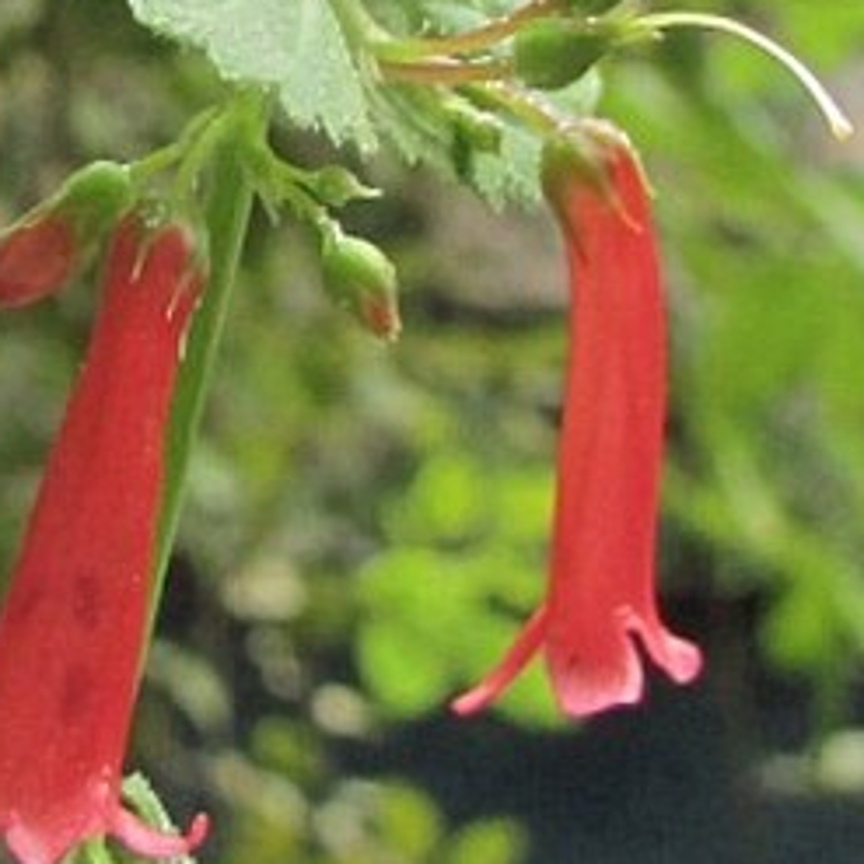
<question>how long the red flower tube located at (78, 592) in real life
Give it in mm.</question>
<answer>Approx. 25 mm.</answer>
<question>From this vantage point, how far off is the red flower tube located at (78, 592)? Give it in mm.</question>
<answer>Approx. 174 mm.</answer>
